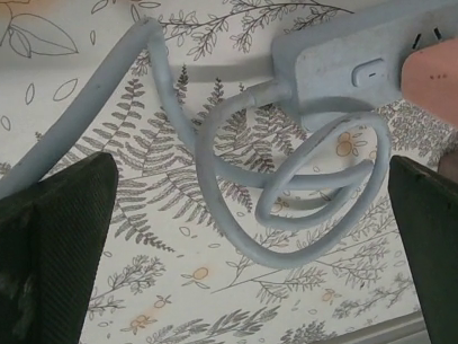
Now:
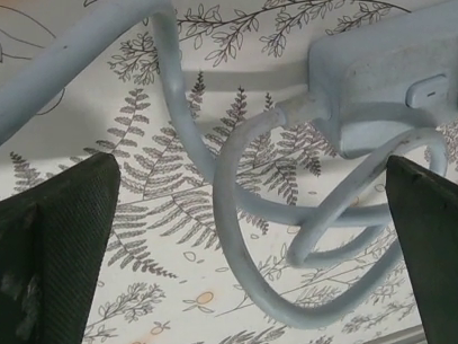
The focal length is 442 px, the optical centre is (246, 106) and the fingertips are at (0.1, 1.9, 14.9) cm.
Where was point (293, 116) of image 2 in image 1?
[260, 97]
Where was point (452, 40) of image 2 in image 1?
[384, 29]
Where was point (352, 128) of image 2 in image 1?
[309, 104]
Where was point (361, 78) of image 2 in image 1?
[311, 62]
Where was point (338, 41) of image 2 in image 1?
[293, 36]
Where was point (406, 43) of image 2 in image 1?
[345, 33]
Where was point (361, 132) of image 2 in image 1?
[317, 108]
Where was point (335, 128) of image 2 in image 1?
[296, 105]
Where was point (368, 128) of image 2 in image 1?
[323, 104]
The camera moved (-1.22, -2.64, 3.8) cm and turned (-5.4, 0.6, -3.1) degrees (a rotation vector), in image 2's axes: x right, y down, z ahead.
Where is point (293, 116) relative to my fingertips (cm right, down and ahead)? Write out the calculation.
Match in image 1: (260, 97)
Lens distortion: small
Corrected for the turn = (260, 97) rotated by (5.4, -0.6, 3.1) degrees = (257, 56)
Disparity in y = 56 - 116 = -60 px
Pixels from centre = 56 - 106 = -50 px
Depth = (focal length · move down - pixels from centre · move ahead) / disparity = (442 · (-2.64) - (-50) · 3.8) / (-60) = (-1166.88 - (-190)) / (-60) = -976.88 / (-60) = 16.3 cm
Right of the camera = (x - centre x) · depth / focal length = (293 - 246) · 16.3 / 442 = 1.7 cm
Down from the camera = (y - centre y) · depth / focal length = (116 - 106) · 16.3 / 442 = 0.4 cm
From the fingertips = (right, down, depth) - fingertips = (1.7, 0.4, 16.3) - (0.1, 1.9, 14.9) = (1.6, -1.5, 1.4) cm
Would the fingertips close on that exact spot? no
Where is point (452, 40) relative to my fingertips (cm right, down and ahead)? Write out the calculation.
Match in image 1: (384, 29)
Lens distortion: small
Corrected for the turn = (384, 29) rotated by (5.4, -0.6, 3.1) degrees = (387, -7)
Disparity in x = 387 - 452 = -65 px
Pixels from centre = 387 - 246 = 141 px
Depth = (focal length · move right - pixels from centre · move ahead) / disparity = (442 · (-1.22) - 141 · 3.8) / (-65) = (-539.24 - 535.8) / (-65) = -1075.04 / (-65) = 16.5 cm
Right of the camera = (x - centre x) · depth / focal length = (452 - 246) · 16.5 / 442 = 7.7 cm
Down from the camera = (y - centre y) · depth / focal length = (40 - 106) · 16.5 / 442 = -2.5 cm
From the fingertips = (right, down, depth) - fingertips = (7.7, -2.5, 16.5) - (0.1, 1.9, 14.9) = (7.6, -4.4, 1.6) cm
Would the fingertips close on that exact spot? no
